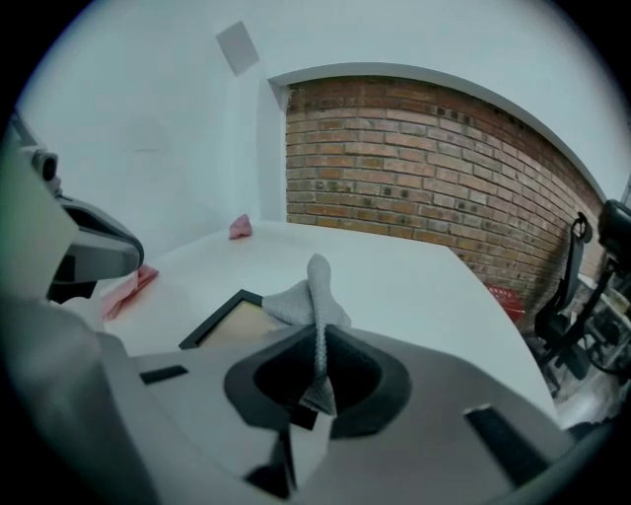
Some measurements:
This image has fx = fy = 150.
[request] Compared with the spot at (393,244), is the white bench at (423,287) farther from the camera? True or false?
[reply] false
[request] Need depth of the grey cloth at (308,295) from the camera.
[reply] roughly 0.128 meters
[request] Find the distance between the spot at (233,182) and the camera.
[reply] roughly 0.592 meters
[request] Okay, how far behind the spot at (382,323) does the spot at (431,151) sit?
[reply] roughly 0.310 meters
[request] Would you say the spot at (227,189) lies more than 0.3 meters from where the camera is? True or false?
[reply] true
